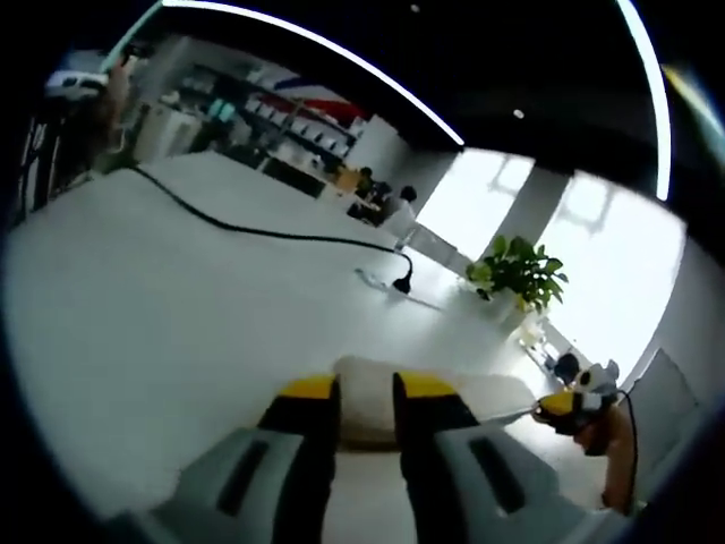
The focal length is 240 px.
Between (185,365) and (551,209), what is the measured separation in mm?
3174

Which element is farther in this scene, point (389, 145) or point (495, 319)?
point (389, 145)

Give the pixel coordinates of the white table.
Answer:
[137,306]

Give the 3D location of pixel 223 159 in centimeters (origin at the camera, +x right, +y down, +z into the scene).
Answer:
(-49.4, -37.2, 63.2)

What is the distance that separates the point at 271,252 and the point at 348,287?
11.2cm

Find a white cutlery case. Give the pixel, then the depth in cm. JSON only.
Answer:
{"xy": [487, 394], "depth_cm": 16.5}

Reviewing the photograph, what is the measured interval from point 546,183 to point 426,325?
10.305 ft

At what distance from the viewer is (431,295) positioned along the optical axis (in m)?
0.540

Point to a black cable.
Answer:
[261, 230]

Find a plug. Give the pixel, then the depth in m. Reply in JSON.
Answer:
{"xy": [401, 283], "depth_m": 0.429}

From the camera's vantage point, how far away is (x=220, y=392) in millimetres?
94

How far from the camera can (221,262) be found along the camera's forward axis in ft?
0.636

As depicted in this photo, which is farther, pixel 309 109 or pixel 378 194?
pixel 309 109

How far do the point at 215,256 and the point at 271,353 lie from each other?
0.117m

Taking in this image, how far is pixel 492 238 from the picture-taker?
285.9cm

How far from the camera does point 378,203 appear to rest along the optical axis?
3.114m

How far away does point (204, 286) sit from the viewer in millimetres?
153

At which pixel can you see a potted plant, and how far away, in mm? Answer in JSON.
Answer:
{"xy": [514, 278], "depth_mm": 805}

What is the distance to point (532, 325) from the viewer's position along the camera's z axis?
0.736 meters

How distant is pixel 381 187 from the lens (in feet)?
10.815

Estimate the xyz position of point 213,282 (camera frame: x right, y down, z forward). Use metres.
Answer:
(-0.128, 0.012, 0.164)

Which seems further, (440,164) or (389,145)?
(389,145)
